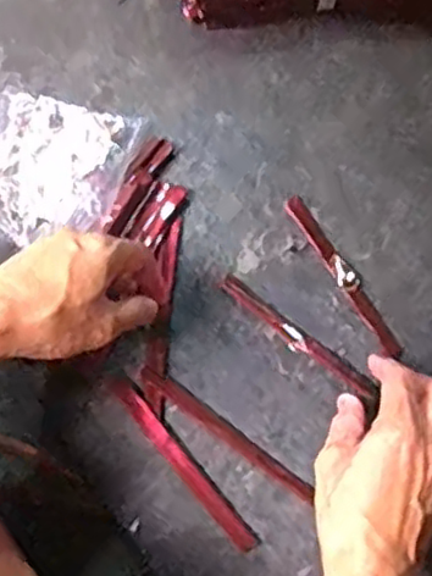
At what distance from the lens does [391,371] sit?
0.530 metres

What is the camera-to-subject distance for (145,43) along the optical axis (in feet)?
2.173

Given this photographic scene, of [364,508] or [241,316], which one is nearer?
[364,508]

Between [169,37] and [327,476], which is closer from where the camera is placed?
[327,476]

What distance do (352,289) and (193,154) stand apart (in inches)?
6.38

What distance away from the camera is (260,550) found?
55.6 centimetres

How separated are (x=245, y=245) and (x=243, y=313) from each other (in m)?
0.052

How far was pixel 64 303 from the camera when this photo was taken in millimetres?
454

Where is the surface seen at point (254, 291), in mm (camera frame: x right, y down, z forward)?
(28, 2, 601)

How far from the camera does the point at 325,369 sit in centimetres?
59.1

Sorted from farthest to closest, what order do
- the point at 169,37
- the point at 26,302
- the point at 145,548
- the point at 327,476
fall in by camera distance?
1. the point at 169,37
2. the point at 145,548
3. the point at 327,476
4. the point at 26,302

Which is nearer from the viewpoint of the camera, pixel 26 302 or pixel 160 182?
pixel 26 302

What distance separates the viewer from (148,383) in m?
0.576

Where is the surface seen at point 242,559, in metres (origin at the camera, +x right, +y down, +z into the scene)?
(0.018, 0.185, 0.558)

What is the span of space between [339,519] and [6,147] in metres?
0.359

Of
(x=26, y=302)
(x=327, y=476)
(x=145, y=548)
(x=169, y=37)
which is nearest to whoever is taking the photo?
(x=26, y=302)

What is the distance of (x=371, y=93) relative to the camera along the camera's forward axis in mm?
652

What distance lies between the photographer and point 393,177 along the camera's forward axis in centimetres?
63.4

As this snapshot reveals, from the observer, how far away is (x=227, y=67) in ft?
2.151

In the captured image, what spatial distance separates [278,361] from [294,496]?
0.094 meters

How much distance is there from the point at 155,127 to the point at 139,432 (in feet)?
0.783

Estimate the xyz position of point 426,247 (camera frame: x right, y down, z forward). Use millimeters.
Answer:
(161, -32, 623)

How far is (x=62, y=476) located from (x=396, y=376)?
241 millimetres
